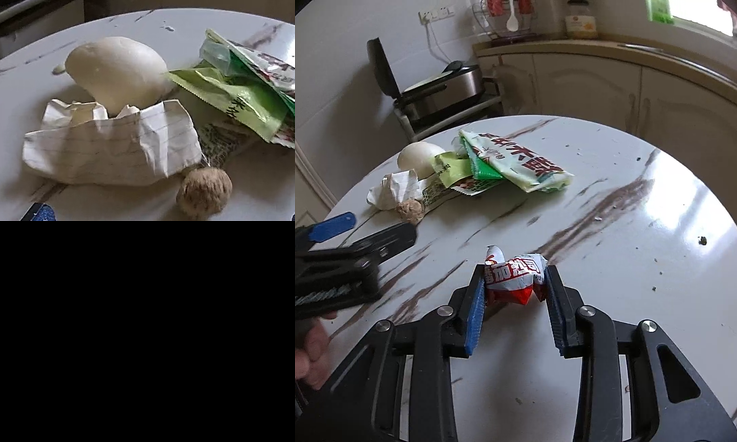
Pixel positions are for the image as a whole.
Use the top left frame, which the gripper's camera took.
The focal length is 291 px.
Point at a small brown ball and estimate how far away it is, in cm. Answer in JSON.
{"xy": [203, 193], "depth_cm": 13.4}
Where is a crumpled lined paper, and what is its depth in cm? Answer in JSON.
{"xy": [112, 147], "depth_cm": 14.8}
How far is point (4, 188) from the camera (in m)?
0.150
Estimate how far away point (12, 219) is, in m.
0.138
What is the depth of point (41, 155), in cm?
15.2
